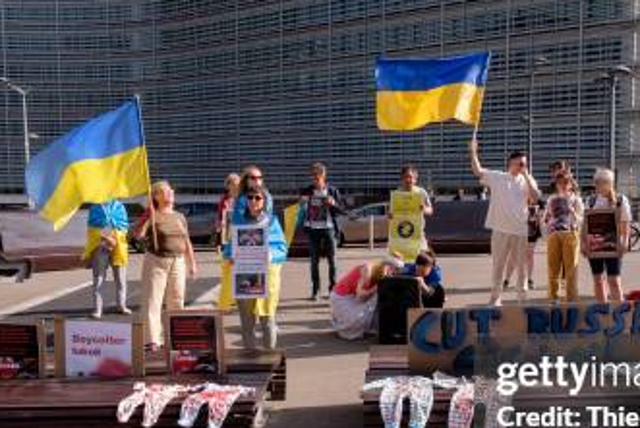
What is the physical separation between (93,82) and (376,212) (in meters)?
43.5

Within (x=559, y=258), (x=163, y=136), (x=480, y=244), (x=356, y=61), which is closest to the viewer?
(x=559, y=258)

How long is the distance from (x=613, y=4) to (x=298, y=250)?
28.9 meters

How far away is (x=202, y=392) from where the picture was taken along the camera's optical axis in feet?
16.1

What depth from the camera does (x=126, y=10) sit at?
204 ft

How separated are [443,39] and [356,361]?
41527 mm

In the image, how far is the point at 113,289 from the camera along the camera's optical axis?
14.0 metres

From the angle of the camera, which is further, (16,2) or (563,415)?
(16,2)

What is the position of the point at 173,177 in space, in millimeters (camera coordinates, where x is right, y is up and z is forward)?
(-11226, 2764, 59013)

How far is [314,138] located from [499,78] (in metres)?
13.7

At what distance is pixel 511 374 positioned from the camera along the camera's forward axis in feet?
16.2

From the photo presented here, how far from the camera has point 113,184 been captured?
275 inches

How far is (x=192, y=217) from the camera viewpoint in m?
27.7

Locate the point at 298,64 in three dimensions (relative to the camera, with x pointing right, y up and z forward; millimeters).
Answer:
(-1411, 10257, 53073)

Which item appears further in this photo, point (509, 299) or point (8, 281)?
point (8, 281)

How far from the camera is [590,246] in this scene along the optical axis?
910 centimetres

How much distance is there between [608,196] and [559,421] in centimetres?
528

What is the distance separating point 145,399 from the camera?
482 centimetres

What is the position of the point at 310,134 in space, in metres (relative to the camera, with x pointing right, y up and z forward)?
(-0.61, 5.39, 52.19)

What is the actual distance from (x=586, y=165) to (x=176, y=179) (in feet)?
102

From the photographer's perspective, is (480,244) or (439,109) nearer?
(439,109)

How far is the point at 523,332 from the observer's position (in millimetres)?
5195

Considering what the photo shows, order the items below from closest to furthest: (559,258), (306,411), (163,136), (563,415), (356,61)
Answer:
(563,415) < (306,411) < (559,258) < (356,61) < (163,136)
